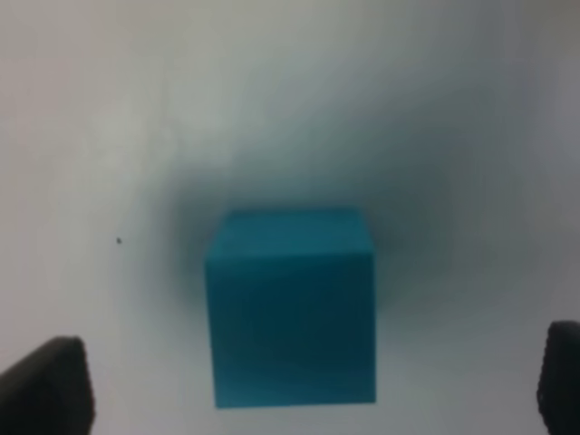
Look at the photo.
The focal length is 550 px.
To fit around the blue cube, the fingers should spread 1.5 inches.
